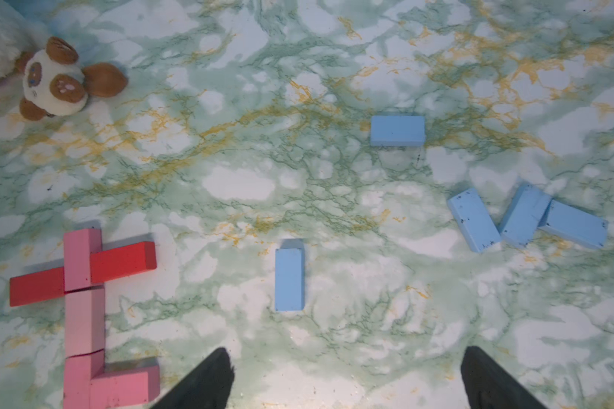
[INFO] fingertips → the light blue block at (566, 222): 30.0 centimetres
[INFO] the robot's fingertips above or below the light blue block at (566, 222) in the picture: below
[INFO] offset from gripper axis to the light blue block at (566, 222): right by 24.0 centimetres; down by 3.6 centimetres
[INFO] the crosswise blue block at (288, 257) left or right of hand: left
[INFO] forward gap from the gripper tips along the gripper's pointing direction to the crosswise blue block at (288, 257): 15.9 centimetres
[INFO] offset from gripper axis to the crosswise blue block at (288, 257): left by 5.7 centimetres; down by 6.5 centimetres
